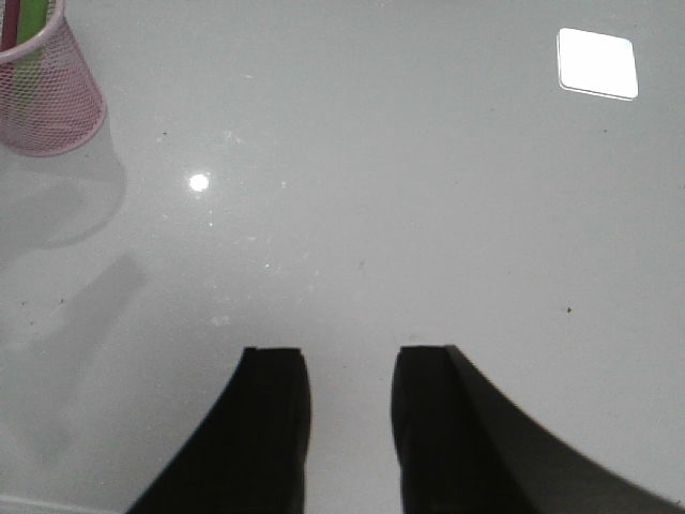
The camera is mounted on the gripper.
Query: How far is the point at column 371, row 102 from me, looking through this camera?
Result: 441 mm
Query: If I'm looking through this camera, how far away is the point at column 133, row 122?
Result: 411 mm
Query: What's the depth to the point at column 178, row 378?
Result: 332 mm
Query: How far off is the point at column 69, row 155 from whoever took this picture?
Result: 393 mm
